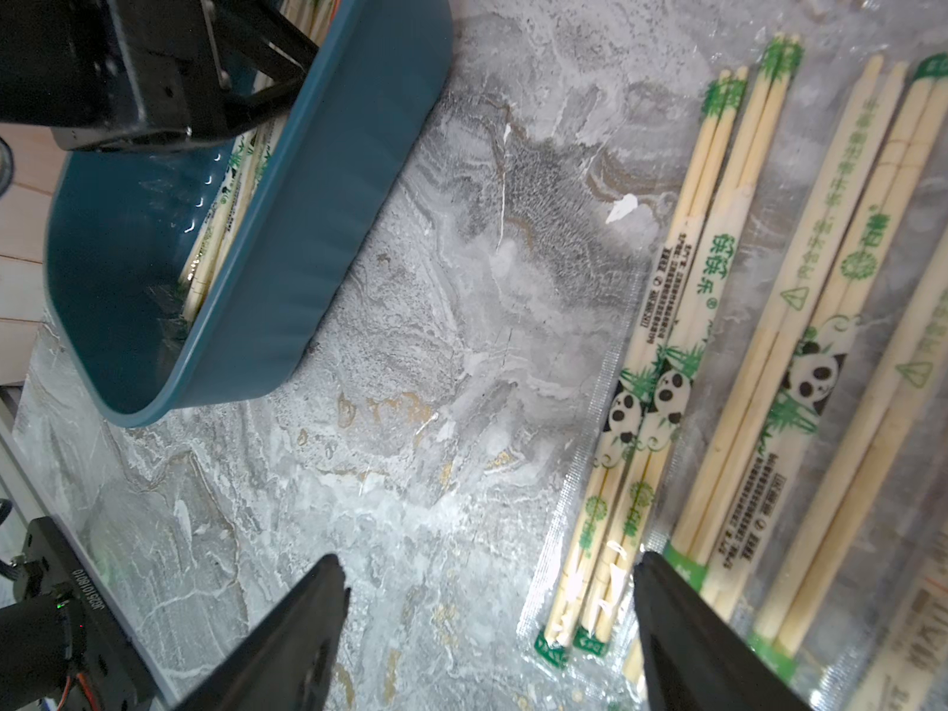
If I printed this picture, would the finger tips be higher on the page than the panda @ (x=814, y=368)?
no
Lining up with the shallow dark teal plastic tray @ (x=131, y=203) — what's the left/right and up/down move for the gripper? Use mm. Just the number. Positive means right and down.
-222, -55
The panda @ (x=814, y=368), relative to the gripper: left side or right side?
right
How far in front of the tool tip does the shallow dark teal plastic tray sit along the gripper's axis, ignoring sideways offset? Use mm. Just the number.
188
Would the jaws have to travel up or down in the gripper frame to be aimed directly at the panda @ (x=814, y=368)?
up
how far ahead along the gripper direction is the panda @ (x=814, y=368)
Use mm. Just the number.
42
